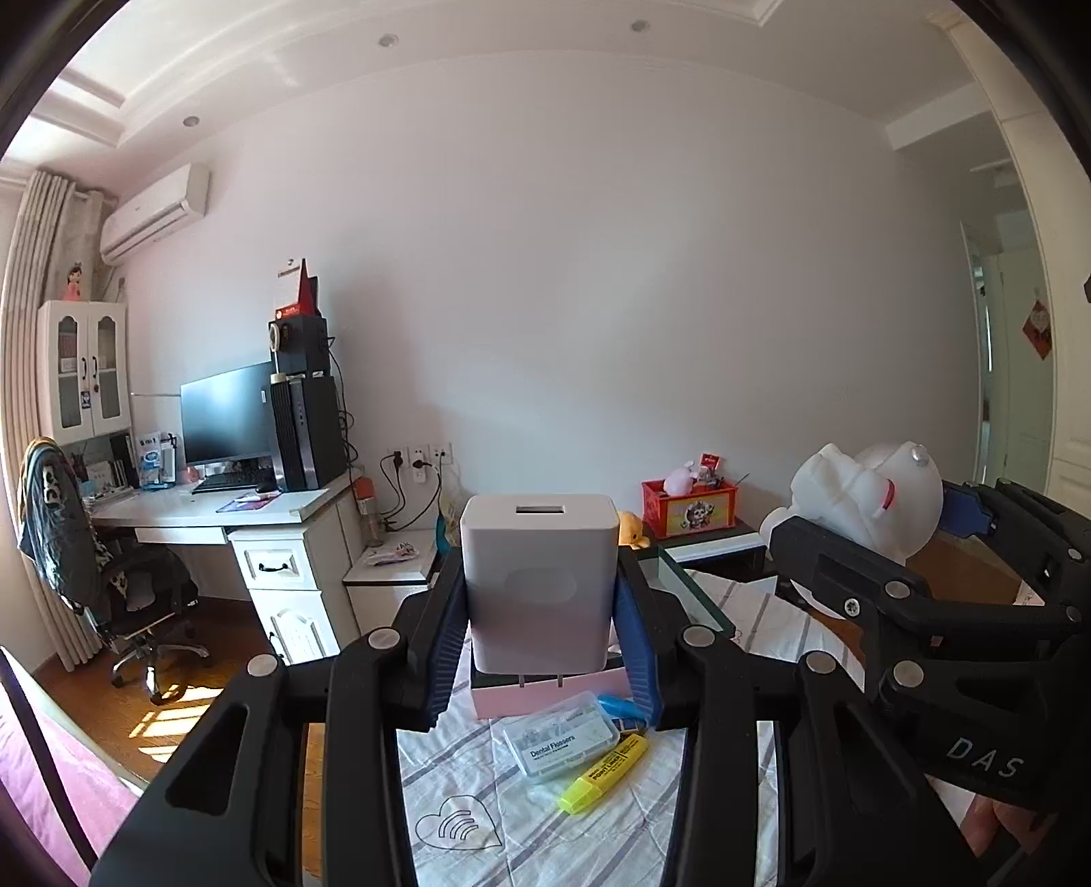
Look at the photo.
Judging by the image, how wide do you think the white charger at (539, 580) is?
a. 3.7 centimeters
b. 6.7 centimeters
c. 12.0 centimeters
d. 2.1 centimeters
a.

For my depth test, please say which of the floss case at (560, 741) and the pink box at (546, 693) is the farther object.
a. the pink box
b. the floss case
a.

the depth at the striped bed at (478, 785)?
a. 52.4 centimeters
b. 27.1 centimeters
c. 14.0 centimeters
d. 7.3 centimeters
b.

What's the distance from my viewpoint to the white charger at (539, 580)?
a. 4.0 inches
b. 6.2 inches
a.

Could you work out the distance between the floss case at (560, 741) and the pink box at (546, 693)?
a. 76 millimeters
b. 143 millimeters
a.

